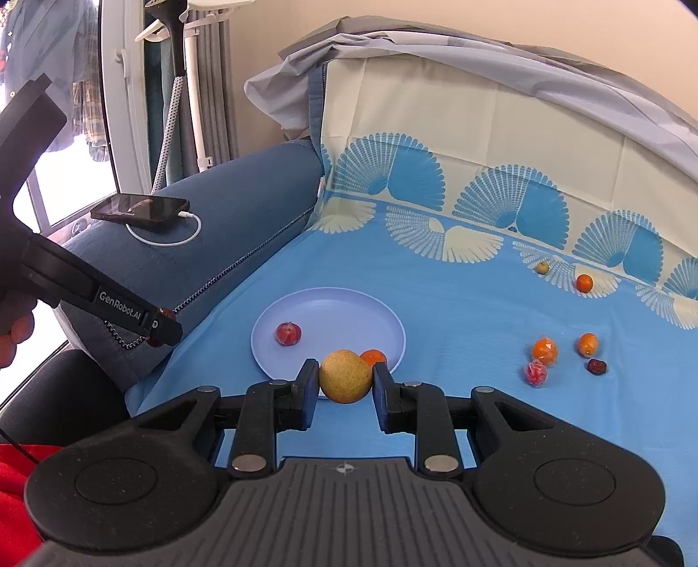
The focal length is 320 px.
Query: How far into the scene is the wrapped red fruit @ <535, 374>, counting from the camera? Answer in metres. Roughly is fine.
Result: About 0.36 metres from the camera.
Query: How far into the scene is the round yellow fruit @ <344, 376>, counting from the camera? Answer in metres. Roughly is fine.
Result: About 0.13 metres from the camera.
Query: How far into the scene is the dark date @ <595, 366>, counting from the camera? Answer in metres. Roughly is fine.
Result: About 0.37 metres from the camera.
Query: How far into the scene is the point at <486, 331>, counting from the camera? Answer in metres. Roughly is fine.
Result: About 0.46 metres from the camera.
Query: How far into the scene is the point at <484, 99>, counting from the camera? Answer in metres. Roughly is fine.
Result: About 0.57 metres from the camera.
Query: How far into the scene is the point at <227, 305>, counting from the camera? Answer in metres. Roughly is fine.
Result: About 0.48 metres from the camera.
